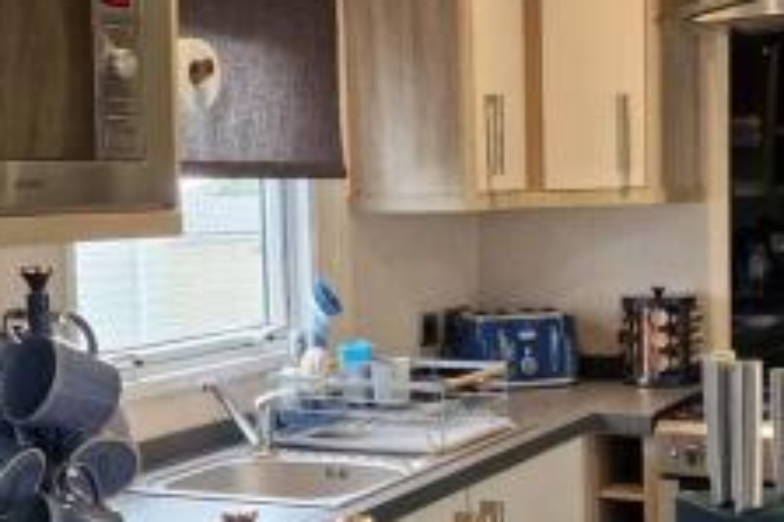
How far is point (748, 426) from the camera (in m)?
1.260
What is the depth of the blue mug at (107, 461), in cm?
177.1
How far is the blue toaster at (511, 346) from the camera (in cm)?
388.9
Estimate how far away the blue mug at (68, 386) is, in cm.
165.0
